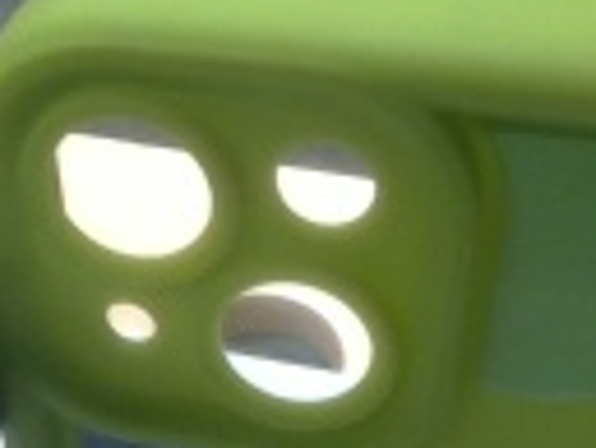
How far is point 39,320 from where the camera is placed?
0.086 m

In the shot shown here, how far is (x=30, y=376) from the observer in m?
0.089

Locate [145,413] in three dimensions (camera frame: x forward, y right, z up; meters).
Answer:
(0.088, -0.013, -0.016)

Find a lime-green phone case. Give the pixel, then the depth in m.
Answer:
(487, 344), 0.081 m

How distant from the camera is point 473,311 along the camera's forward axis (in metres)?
0.079

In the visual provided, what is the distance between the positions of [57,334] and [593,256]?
1.75 inches

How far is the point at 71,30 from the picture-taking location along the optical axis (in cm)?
7.3

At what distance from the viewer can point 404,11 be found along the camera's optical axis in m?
0.072

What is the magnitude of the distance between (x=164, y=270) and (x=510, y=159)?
29mm

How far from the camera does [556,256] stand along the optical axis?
0.076 meters

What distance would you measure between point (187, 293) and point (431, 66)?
28 millimetres

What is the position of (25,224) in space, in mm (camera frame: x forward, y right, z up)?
(82, -22, 0)

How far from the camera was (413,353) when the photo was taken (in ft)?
0.265

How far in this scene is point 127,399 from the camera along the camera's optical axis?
0.088 meters
